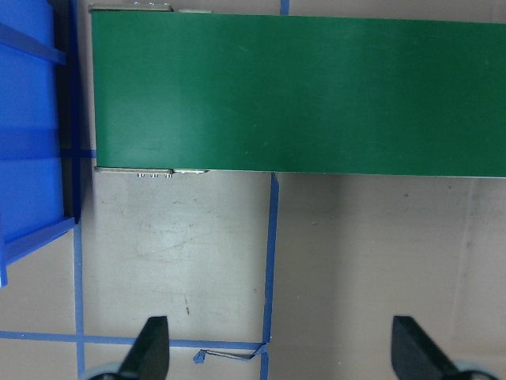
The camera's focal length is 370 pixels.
| gripper aim correction toward the blue bin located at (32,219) | 243 mm left, then 4 mm up |
| forward reach from the fingertips to the blue bin | 217 mm |
